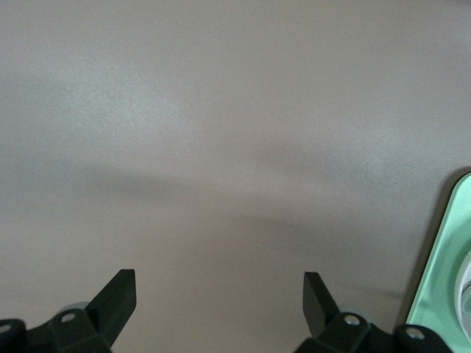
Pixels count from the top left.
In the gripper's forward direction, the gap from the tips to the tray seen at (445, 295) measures 177 millimetres.
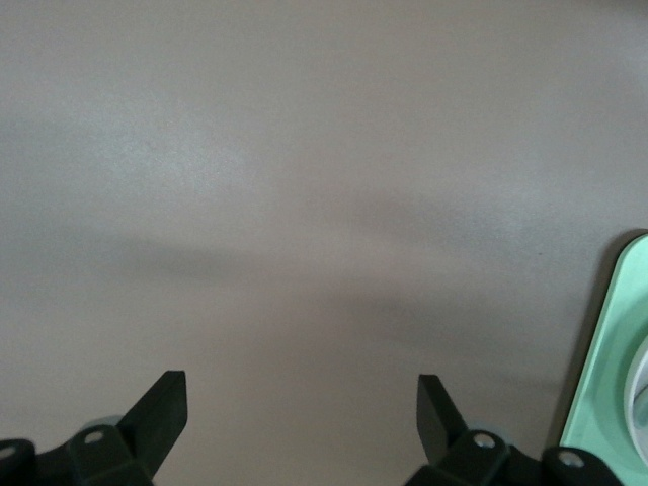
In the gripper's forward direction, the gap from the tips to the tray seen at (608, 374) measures 180 millimetres.
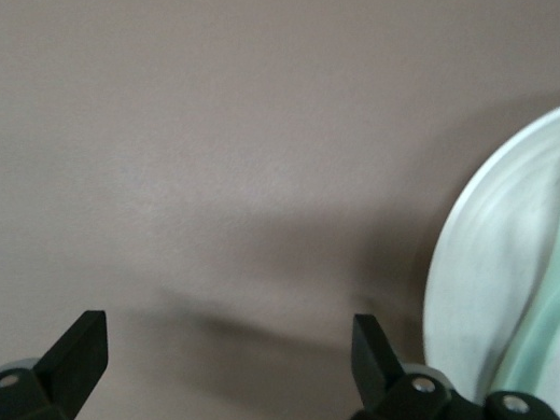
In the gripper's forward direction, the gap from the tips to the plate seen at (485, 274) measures 26 millimetres.
